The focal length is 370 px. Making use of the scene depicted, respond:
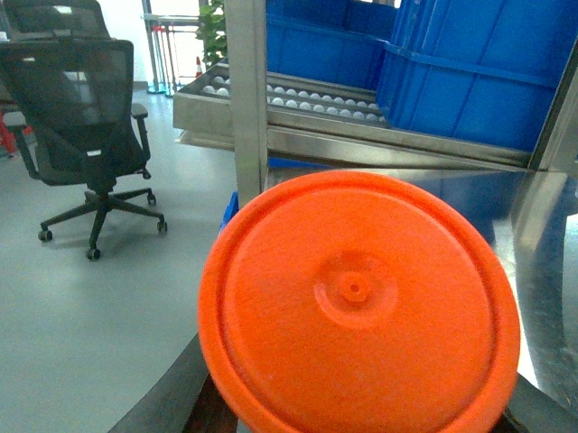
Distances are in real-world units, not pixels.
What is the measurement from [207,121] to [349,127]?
0.967ft

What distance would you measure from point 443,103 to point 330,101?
0.39 metres

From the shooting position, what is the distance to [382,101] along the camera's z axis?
3.164 ft

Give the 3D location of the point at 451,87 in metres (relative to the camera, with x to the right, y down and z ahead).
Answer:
(0.326, -0.290, 0.766)

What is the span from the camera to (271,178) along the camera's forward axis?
0.68 m

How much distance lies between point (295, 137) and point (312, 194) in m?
0.69

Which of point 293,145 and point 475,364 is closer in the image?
point 475,364

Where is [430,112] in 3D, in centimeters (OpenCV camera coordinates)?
(29.3, -24.7, 79.6)

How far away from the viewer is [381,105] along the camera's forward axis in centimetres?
97.0

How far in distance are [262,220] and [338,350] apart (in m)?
0.03

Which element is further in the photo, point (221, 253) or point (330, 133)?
point (330, 133)

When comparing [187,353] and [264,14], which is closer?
[187,353]

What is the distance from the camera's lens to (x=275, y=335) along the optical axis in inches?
2.48

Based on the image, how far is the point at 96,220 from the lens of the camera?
6.108 ft

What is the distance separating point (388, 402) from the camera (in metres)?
0.06

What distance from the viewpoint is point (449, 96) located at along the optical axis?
77.7 centimetres

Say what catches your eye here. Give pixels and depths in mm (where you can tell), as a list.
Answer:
- black mesh office chair [87,107]
- orange disc [359,302]: 64 mm

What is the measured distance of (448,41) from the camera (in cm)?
72.3
